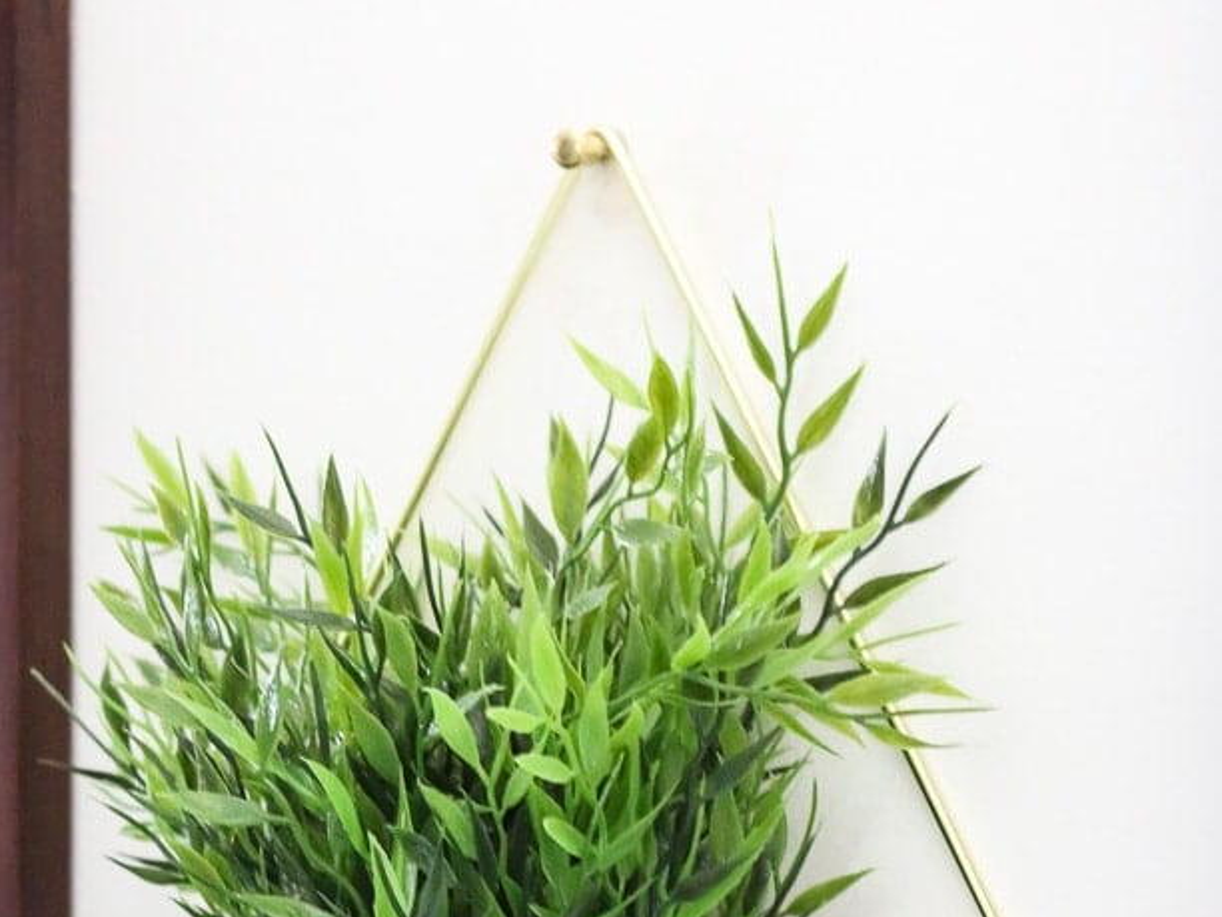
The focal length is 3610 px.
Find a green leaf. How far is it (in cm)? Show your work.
Location: (889, 688)
Opposite edges: (831, 692), (955, 686)
Apparent span = √((955 − 831)² + (692 − 686)²) = 124 px
Real span ≈ 2.5 cm
Distance from the camera = focal length × real span / apparent span = 3610 × 2.5 / 124 = 72.8 cm
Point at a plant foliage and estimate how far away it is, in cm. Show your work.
Location: (508, 714)
Opposite edges: (118, 808), (923, 570)
Apparent span = √((923 − 118)² + (808 − 570)²) = 839 px
Real span ≈ 17.3 cm
Distance from the camera = focal length × real span / apparent span = 3610 × 17.3 / 839 = 74.4 cm
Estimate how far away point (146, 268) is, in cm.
86.1
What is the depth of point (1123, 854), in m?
0.762
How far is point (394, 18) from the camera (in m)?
0.832
